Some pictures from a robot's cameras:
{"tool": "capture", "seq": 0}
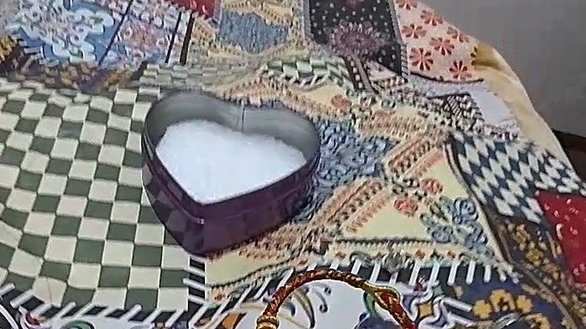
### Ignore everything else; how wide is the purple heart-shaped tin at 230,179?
9 cm

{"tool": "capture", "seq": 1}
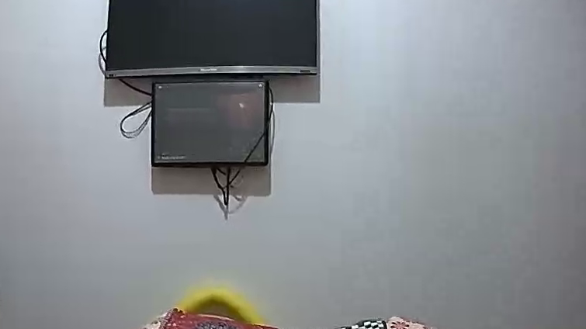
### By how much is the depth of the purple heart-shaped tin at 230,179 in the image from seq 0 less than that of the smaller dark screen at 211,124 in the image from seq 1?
128 cm

